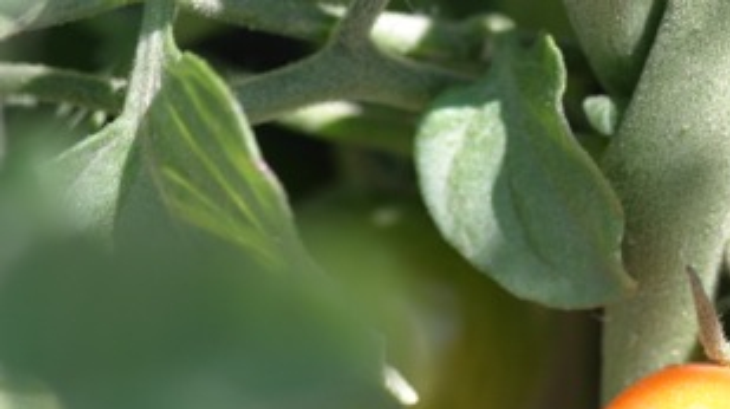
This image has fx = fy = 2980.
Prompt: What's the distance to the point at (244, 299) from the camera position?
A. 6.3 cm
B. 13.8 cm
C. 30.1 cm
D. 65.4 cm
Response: B.

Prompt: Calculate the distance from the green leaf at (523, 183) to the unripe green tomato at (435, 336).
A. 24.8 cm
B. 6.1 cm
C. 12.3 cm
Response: B.

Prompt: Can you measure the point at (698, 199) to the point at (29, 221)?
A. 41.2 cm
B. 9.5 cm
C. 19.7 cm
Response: B.

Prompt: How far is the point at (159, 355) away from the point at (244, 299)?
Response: 0.5 cm

